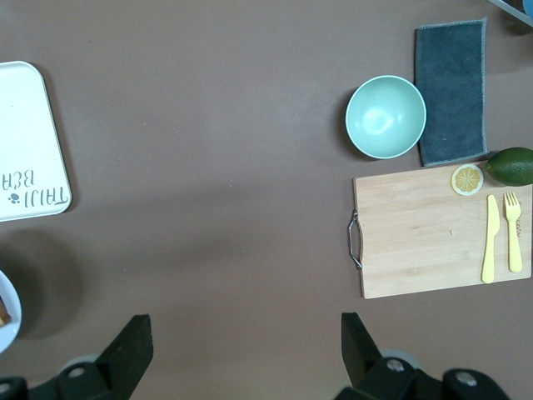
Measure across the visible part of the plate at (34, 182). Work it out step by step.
True span ≈ 26.1 cm
Edge pixels: (35, 67), (35, 216)
Span in pixels = 216 − 67 = 149 px
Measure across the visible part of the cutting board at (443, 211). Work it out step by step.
True span ≈ 23.6 cm
Edge pixels: (439, 167), (452, 287)
Span in pixels = √((452 − 439)² + (287 − 167)²) = 121 px
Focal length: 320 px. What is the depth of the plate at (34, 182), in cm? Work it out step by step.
Depth = focal length × true span / span in pixels = 320 × 26.1 / 149 = 56.1 cm
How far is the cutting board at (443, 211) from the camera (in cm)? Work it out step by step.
Depth = focal length × true span / span in pixels = 320 × 23.6 / 121 = 62.4 cm
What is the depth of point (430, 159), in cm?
58.5
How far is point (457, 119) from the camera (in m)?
0.577
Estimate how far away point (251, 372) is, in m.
0.657
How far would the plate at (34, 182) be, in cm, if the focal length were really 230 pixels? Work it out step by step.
Depth = focal length × true span / span in pixels = 230 × 26.1 / 149 = 40.3 cm
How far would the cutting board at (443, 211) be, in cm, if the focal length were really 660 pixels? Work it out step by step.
Depth = focal length × true span / span in pixels = 660 × 23.6 / 121 = 128.7 cm
